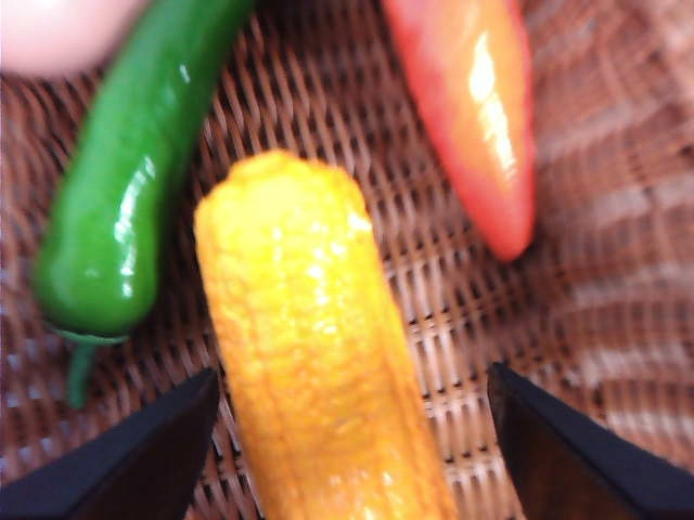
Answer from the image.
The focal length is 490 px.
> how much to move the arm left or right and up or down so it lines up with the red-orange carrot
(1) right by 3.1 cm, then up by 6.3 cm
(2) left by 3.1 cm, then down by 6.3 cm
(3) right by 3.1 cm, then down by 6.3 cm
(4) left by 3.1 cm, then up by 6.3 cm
1
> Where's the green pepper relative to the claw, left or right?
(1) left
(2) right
1
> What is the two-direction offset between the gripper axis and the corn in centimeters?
left by 0.9 cm, then up by 1.2 cm
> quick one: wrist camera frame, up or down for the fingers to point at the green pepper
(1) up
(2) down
1
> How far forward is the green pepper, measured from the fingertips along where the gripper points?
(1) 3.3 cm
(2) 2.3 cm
2
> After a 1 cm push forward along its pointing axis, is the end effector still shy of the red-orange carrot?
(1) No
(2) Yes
2
